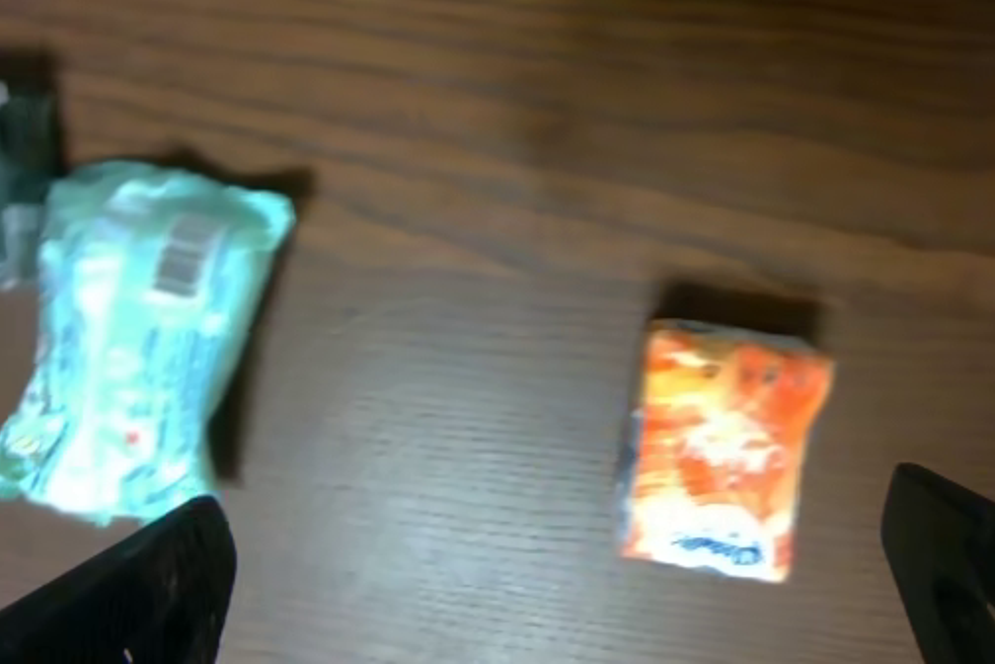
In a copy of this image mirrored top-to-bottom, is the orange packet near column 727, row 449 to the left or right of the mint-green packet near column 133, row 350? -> Right.
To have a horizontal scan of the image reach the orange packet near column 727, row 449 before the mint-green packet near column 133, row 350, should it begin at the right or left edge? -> Right.
